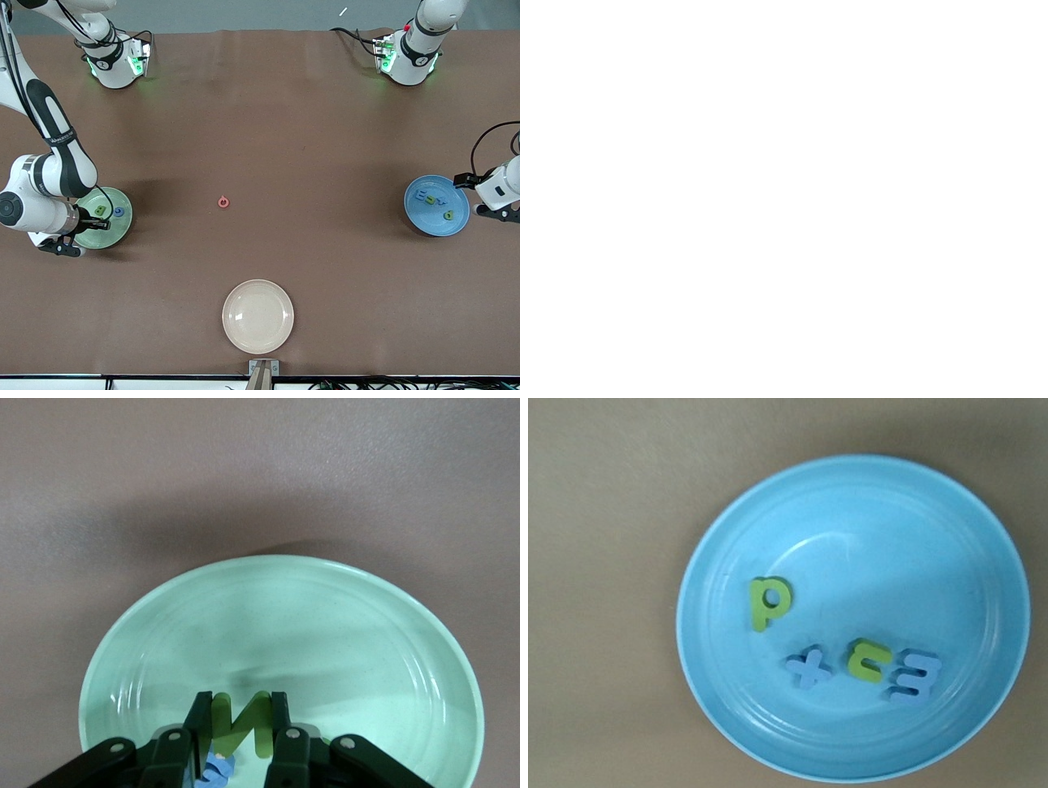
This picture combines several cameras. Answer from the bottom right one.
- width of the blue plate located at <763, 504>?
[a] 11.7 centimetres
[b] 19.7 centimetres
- b
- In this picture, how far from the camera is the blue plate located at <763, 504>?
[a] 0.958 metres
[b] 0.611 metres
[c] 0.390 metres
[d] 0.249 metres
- d
